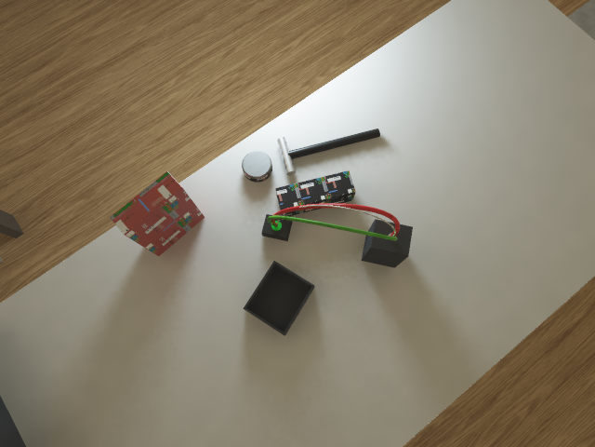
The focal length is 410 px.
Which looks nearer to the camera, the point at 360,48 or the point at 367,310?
the point at 367,310

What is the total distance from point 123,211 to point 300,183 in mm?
443

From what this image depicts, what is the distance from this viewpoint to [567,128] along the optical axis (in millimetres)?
1208

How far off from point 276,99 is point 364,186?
1.232m

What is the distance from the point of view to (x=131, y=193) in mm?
2071

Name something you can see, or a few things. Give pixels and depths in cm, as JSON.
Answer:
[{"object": "tray", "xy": [279, 298], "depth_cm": 107.4}, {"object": "box", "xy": [158, 215], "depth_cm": 94.3}, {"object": "can", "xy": [257, 166], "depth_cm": 114.7}, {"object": "hammer", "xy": [320, 147], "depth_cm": 117.3}]

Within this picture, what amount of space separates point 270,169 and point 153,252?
0.383 metres

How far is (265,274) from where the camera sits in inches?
41.38

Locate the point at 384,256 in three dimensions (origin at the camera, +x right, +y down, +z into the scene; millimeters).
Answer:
(212, 81, 1004)

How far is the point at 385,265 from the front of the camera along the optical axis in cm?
109.6

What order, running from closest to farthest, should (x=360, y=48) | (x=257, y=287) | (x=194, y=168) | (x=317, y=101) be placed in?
(x=257, y=287) < (x=317, y=101) < (x=194, y=168) < (x=360, y=48)

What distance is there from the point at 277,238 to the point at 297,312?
20.9cm

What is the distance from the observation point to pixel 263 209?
1.148 metres

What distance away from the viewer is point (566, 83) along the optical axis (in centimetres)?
125.2

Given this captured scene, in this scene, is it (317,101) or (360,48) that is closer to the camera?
(317,101)

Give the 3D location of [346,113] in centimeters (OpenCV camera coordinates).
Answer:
(14.6, -33.0, 123.1)

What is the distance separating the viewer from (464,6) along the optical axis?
1.338m

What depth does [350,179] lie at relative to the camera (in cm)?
109.6
